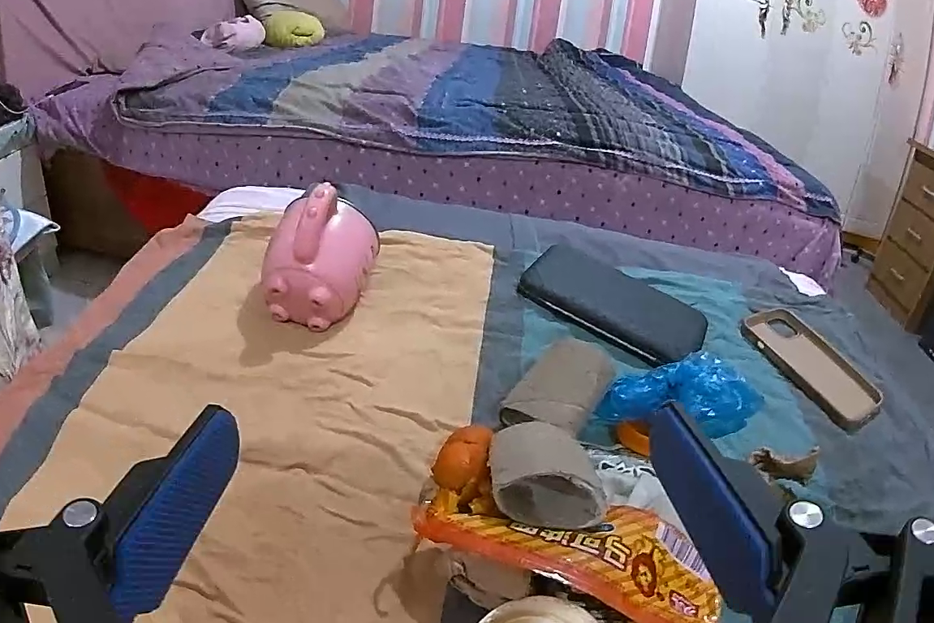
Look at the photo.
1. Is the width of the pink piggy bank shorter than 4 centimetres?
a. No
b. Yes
a. No
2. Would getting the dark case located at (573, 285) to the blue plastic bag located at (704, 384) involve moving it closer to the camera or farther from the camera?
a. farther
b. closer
b. closer
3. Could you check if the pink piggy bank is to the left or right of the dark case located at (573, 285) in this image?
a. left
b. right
a. left
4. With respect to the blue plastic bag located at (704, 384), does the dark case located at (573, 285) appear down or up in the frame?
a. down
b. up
b. up
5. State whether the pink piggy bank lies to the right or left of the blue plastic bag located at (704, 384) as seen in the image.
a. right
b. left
b. left
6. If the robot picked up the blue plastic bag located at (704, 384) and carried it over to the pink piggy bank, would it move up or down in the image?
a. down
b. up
b. up
